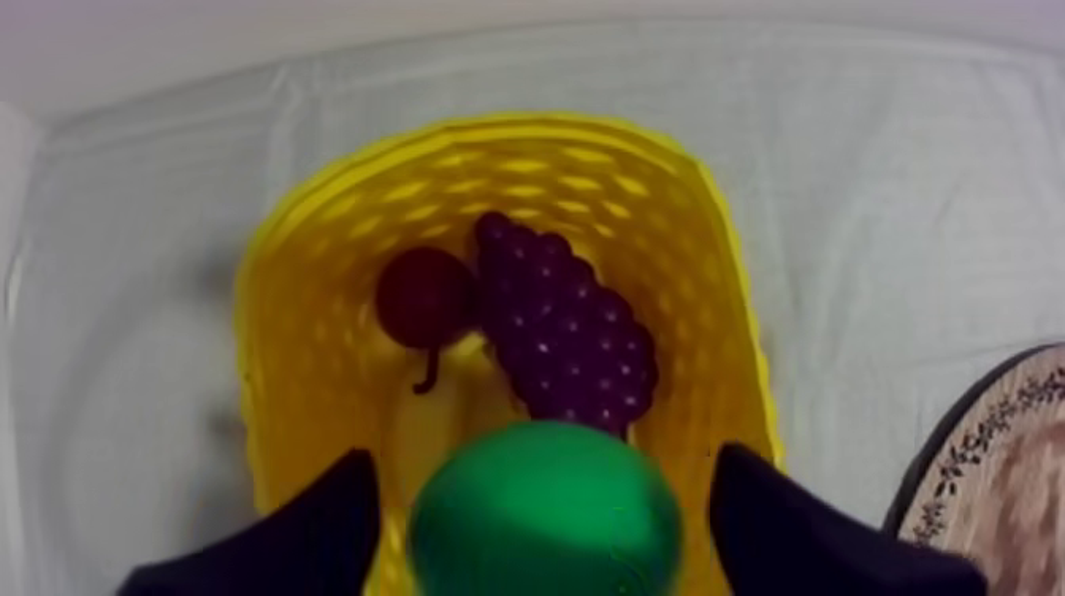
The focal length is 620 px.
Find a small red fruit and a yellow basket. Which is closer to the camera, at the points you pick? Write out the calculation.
Small red fruit: at (420, 298), depth ≈ 30.4 cm
Yellow basket: at (731, 317), depth ≈ 22.8 cm
Compare the depths: 22.8 < 30.4
Closer to the camera: yellow basket
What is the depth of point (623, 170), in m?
0.262
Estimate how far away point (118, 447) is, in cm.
34.2
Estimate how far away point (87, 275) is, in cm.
36.3
